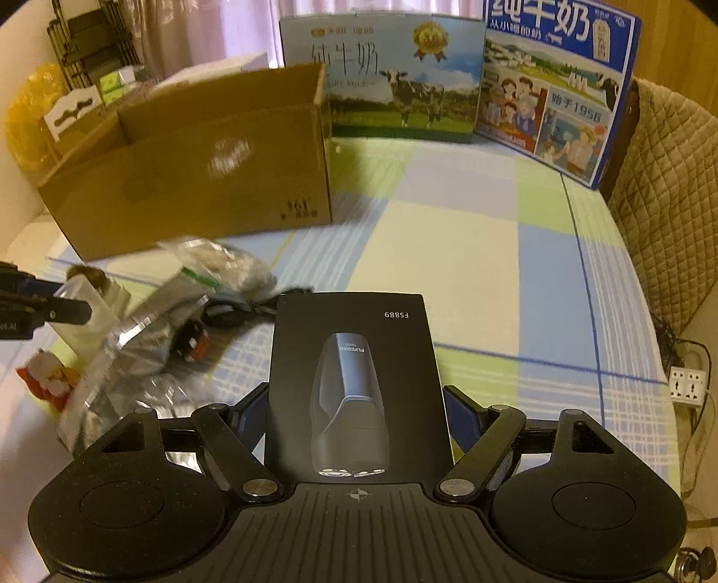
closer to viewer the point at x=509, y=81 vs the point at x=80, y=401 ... point at x=80, y=401
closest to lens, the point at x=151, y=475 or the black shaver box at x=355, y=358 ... point at x=151, y=475
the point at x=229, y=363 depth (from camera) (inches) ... 9.5
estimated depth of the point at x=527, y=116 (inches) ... 15.1
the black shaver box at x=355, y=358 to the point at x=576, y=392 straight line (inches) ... 7.7
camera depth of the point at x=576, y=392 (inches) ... 8.3
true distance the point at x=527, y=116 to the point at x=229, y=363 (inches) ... 19.4
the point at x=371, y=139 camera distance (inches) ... 17.8
